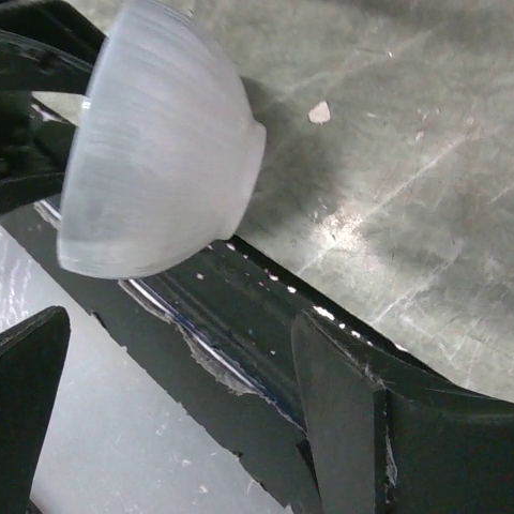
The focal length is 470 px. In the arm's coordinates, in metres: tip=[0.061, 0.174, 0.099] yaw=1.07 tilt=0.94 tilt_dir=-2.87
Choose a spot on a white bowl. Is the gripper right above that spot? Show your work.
White bowl: at (168, 141)
Spot straight below the gripper: (324, 258)
Gap right in the image ~ -0.018 m
Gap up in the image ~ 0.053 m
Image right, in the arm's axes = (cos(yaw), sin(yaw)) = (cos(1.07), sin(1.07)) = (0.480, 0.877)
Image up, in the arm's axes = (-sin(yaw), cos(yaw)) = (-0.877, 0.480)
Move = gap right * image right + gap up * image up = -0.018 * (0.480, 0.877) + 0.053 * (-0.877, 0.480) = (-0.055, 0.010) m
Target = tip + move = (0.061, 0.174) + (-0.055, 0.010) = (0.006, 0.184) m
Distance to move = sqrt((-0.055)**2 + 0.010**2) = 0.056 m
Lined up (within 0.02 m)? 0.056 >= 0.02, so no
